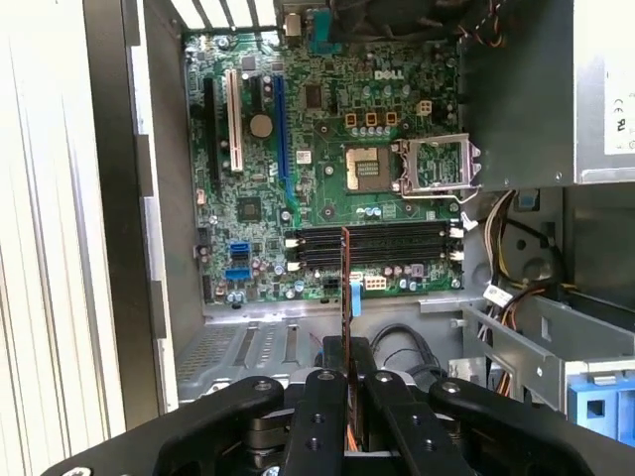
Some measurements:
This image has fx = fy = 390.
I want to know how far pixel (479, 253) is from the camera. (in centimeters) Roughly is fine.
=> 38 centimeters
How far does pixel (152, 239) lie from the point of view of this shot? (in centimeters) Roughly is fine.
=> 21 centimeters
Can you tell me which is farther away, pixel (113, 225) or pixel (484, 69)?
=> Pixel (484, 69)
